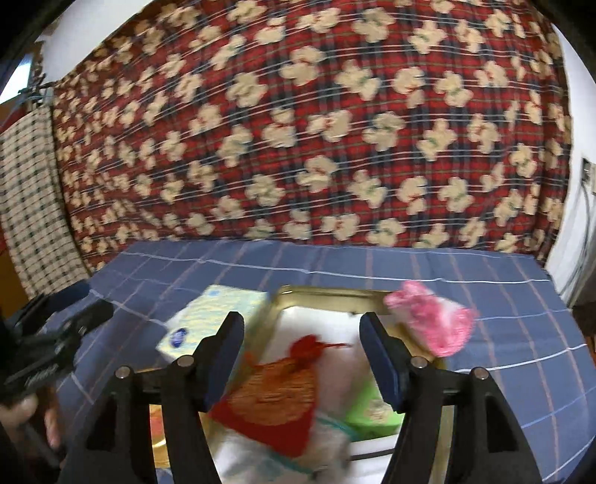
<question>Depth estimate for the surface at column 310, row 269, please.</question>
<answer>16.3 inches</answer>
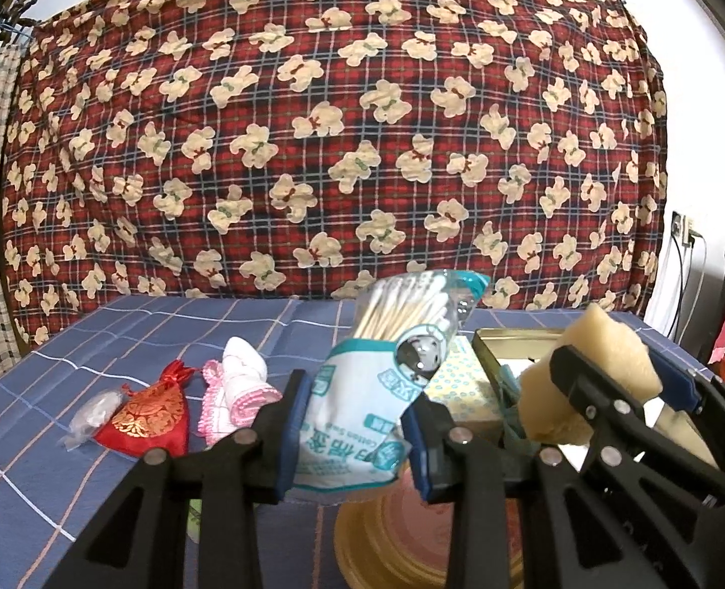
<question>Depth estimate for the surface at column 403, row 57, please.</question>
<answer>14.6 inches</answer>
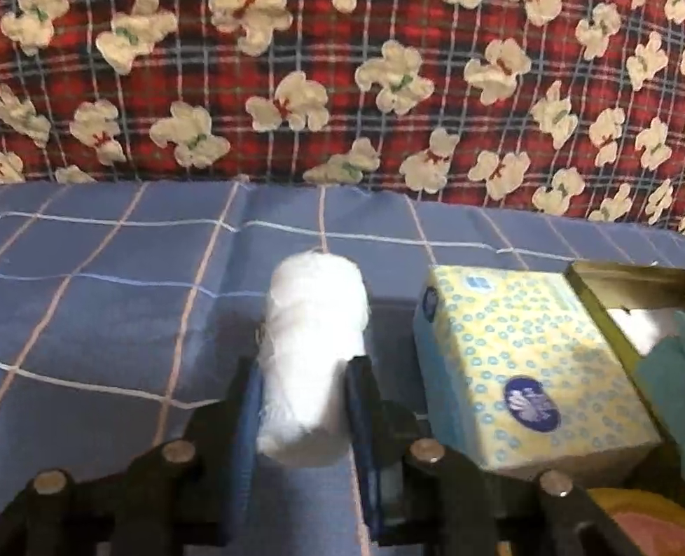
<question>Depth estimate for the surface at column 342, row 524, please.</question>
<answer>6.0 inches</answer>
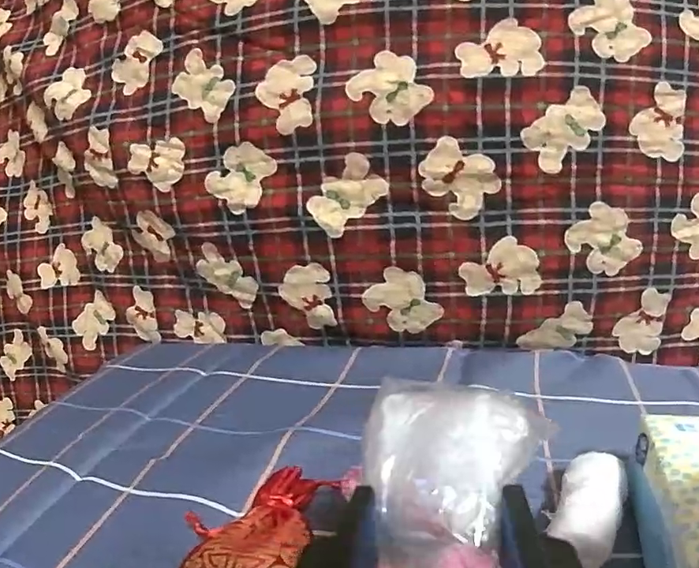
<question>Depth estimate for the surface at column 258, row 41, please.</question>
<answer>16.8 inches</answer>
